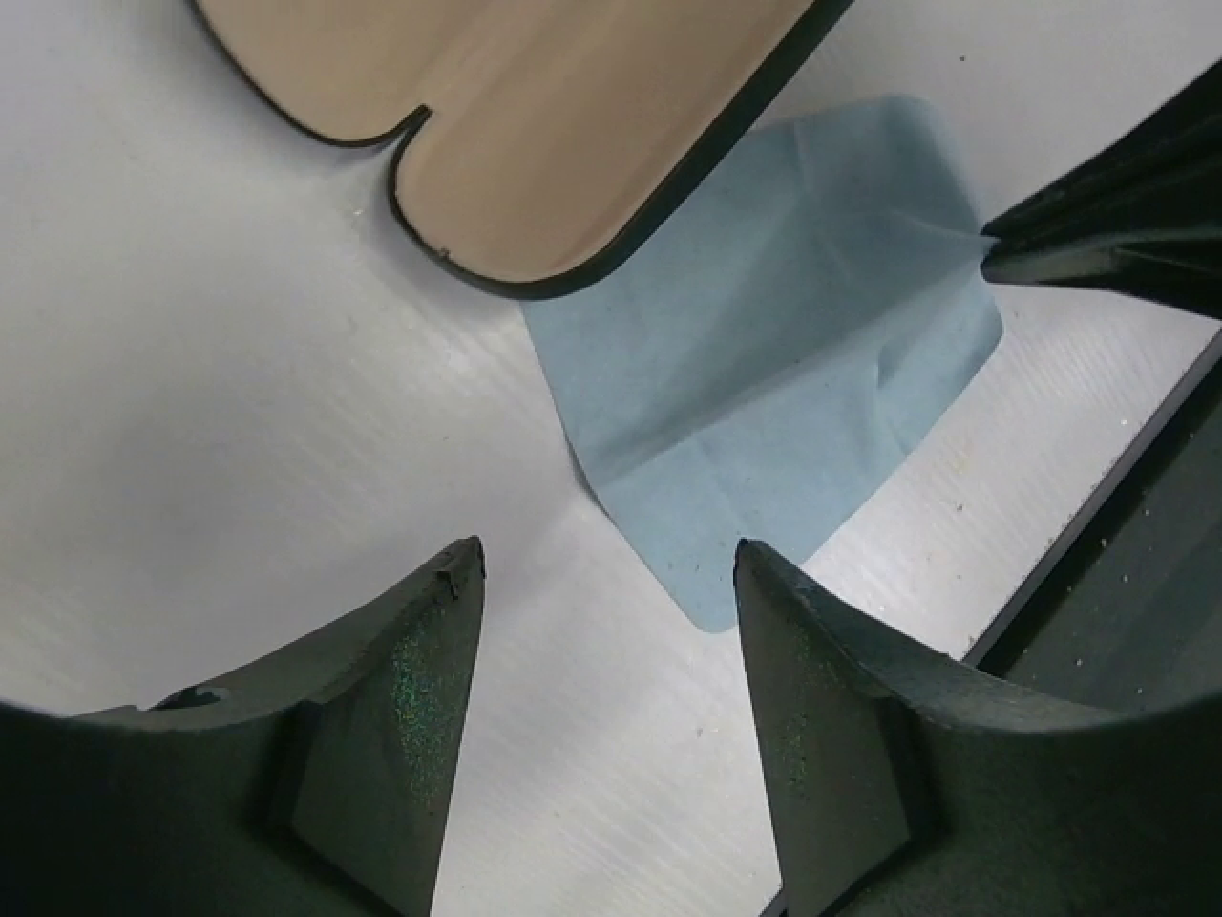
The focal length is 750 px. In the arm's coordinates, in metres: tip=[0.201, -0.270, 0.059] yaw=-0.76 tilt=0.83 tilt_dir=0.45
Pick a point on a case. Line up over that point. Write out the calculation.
Case: pixel (516, 115)
Where the gripper would land: (545, 516)
Error right in the picture ≈ -0.007 m
Error up in the picture ≈ 0.096 m
Picture right, in the arm's axes = (cos(yaw), sin(yaw)) = (cos(-0.76), sin(-0.76)) = (0.725, -0.689)
Picture up, in the arm's axes = (-sin(yaw), cos(yaw)) = (0.689, 0.725)
Move = error right · picture right + error up · picture up = -0.007 · (0.725, -0.689) + 0.096 · (0.689, 0.725) = (0.061, 0.074) m
Goal = tip + move = (0.201, -0.270) + (0.061, 0.074) = (0.262, -0.196) m
Length of the move = √(0.061² + 0.074²) = 0.096 m
Lined up already (within 0.02 m)? 0.096 ≥ 0.02, so no
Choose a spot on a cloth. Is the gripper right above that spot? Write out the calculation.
Cloth: pixel (783, 363)
Where the gripper would land: (545, 516)
Error right in the picture ≈ 0.069 m
Error up in the picture ≈ 0.039 m
Picture right, in the arm's axes = (cos(yaw), sin(yaw)) = (cos(-0.76), sin(-0.76)) = (0.725, -0.689)
Picture up, in the arm's axes = (-sin(yaw), cos(yaw)) = (0.689, 0.725)
Move = error right · picture right + error up · picture up = 0.069 · (0.725, -0.689) + 0.039 · (0.689, 0.725) = (0.077, -0.019) m
Goal = tip + move = (0.201, -0.270) + (0.077, -0.019) = (0.278, -0.289) m
Length of the move = √(0.077² + (-0.019)²) = 0.079 m
Lined up (within 0.02 m)? 0.079 ≥ 0.02, so no
